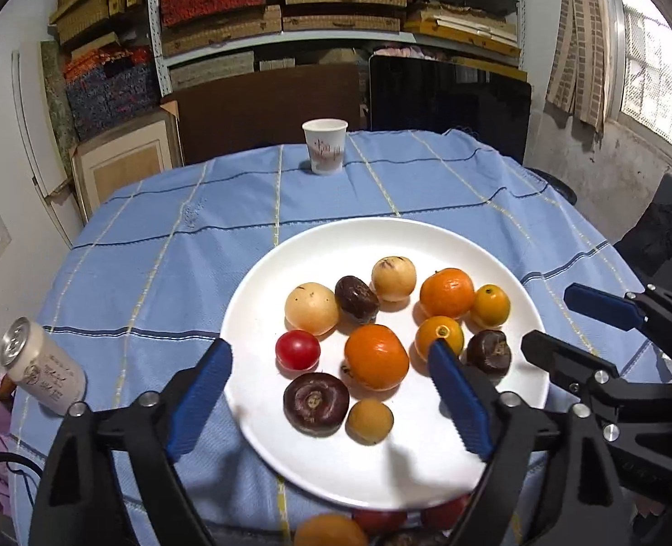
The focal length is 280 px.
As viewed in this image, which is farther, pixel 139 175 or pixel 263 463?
pixel 139 175

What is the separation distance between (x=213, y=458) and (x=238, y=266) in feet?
0.652

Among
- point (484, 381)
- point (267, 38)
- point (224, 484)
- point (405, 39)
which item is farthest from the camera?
point (405, 39)

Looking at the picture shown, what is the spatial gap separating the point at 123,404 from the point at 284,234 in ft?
0.855

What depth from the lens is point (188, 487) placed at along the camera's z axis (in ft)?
0.437

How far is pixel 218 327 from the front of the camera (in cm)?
23.5

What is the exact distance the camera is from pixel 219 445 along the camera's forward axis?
6.34 inches

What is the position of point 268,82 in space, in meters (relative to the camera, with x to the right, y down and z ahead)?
(-0.285, -0.823, 0.977)

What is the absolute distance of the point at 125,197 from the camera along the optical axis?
43.7cm

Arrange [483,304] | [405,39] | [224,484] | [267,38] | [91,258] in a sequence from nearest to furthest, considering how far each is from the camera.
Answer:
[224,484] → [483,304] → [91,258] → [267,38] → [405,39]

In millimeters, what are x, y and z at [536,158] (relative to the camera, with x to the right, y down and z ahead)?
(1248, -700, 1295)

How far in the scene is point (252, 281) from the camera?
0.738 feet

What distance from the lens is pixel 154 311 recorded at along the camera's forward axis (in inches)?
9.68

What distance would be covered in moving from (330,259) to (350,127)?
112.7 cm

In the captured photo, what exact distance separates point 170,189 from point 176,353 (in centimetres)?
36.3

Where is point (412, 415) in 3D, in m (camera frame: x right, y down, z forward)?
(0.054, 0.100, 0.173)

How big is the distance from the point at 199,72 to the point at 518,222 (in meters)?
1.318

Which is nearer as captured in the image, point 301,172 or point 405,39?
point 301,172

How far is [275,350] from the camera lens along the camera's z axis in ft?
0.616

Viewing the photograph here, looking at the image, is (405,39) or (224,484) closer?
(224,484)

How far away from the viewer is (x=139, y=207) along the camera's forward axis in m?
0.403

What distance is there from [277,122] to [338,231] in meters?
1.057

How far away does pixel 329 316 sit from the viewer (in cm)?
20.8
